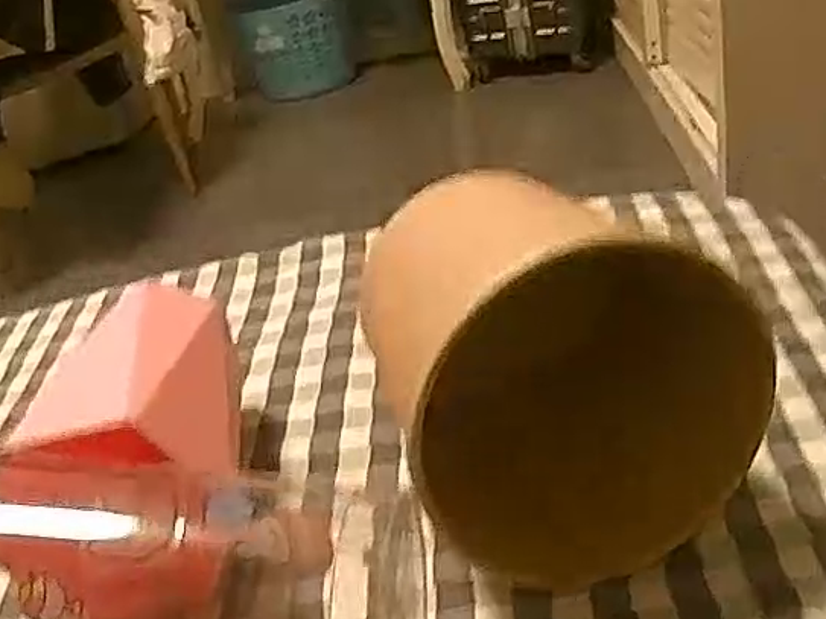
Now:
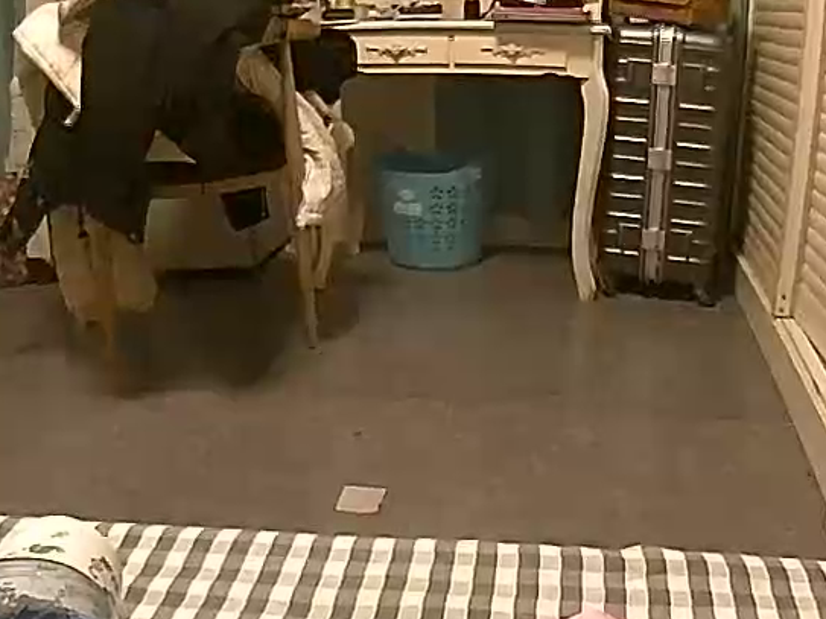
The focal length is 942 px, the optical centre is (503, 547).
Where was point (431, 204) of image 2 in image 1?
[291, 34]
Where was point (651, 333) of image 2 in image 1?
[535, 108]
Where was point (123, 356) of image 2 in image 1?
[14, 254]
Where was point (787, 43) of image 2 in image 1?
out of view
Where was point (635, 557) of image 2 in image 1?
[292, 251]
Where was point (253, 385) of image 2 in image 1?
[142, 245]
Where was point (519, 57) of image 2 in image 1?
out of view
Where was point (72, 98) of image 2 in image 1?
out of view
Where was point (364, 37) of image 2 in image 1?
out of view
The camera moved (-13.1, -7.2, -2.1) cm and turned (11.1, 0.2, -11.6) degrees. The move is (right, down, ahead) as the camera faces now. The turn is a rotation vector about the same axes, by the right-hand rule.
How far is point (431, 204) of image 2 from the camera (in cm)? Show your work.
In image 1: (291, 34)
Lens distortion: too large to triangulate
Estimated depth ≈ 243.6 cm
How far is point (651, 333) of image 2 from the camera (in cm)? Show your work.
In image 1: (535, 108)
Lens distortion: too large to triangulate
Estimated depth ≈ 216.4 cm
